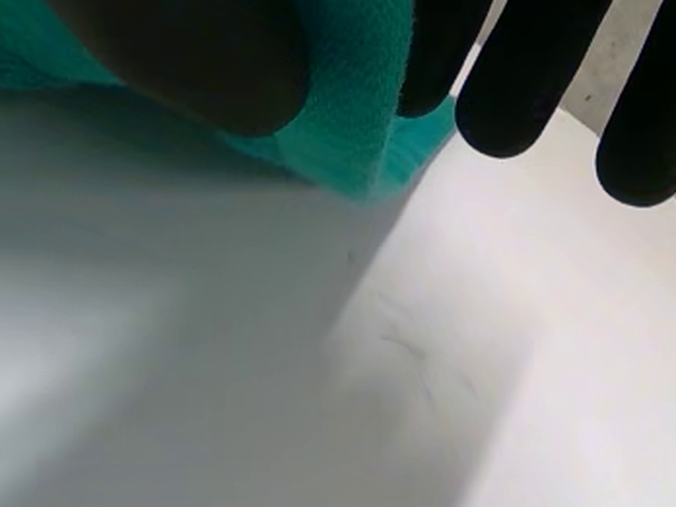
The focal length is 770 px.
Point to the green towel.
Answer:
[354,10]

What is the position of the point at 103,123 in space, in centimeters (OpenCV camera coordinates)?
(-7.3, -4.1, 24.5)

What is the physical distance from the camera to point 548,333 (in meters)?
0.291

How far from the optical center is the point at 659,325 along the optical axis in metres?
0.353

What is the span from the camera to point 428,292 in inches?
10.54

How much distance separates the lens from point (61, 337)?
178 millimetres

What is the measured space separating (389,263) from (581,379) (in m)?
0.083

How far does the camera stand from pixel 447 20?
0.430 ft

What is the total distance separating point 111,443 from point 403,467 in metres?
0.075

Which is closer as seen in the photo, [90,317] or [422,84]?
[422,84]

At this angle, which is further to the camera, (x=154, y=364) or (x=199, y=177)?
(x=199, y=177)

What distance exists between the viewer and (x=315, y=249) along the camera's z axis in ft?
0.825

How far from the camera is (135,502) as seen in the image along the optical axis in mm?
159

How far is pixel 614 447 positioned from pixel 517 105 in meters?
0.172

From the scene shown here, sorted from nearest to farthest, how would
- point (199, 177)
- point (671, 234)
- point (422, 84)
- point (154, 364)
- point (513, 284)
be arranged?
point (422, 84) < point (154, 364) < point (199, 177) < point (513, 284) < point (671, 234)

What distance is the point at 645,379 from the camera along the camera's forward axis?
0.306 meters

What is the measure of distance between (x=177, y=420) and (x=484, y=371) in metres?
0.111

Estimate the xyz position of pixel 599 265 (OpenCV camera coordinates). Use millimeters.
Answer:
(127, 6, 365)
